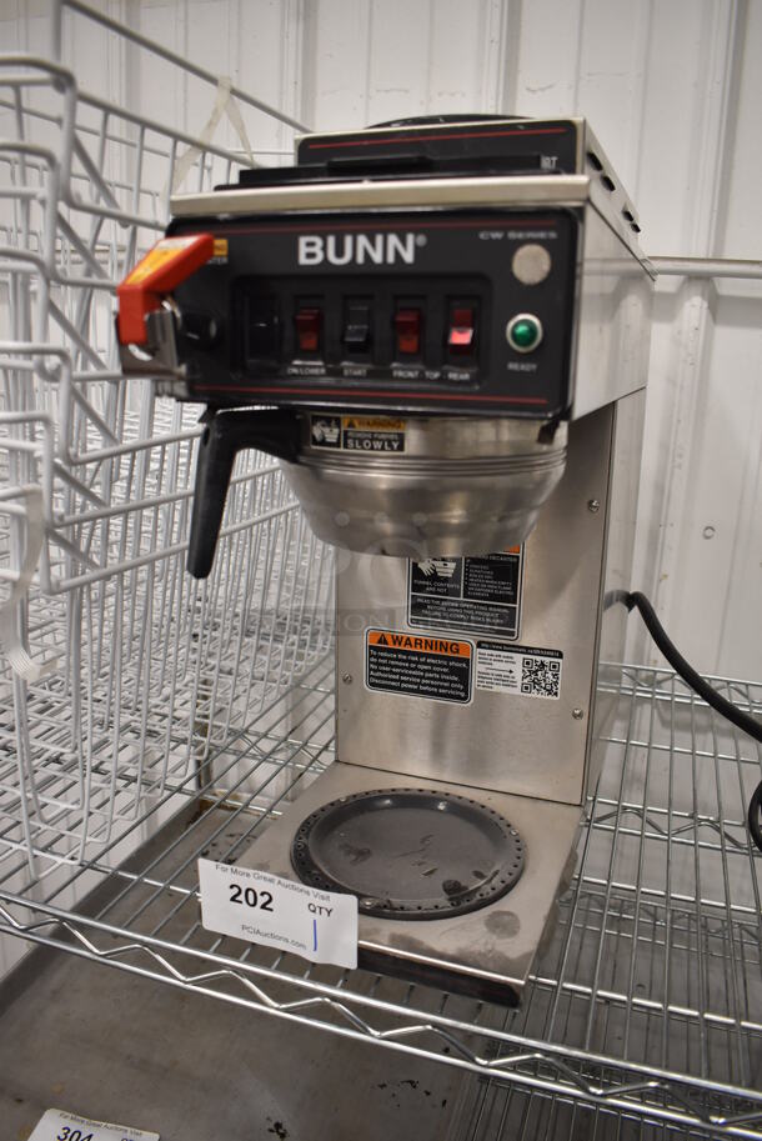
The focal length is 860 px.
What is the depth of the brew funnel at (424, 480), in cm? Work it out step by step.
Edge pixels: (282, 465), (563, 474)
Physical size: about 17.7 cm
Apparent size = sqrt((563 - 282)^2 + (474 - 465)^2) = 281 px
Depth = focal length * physical size / apparent size = 860 * 17.7 / 281 = 54.2 cm
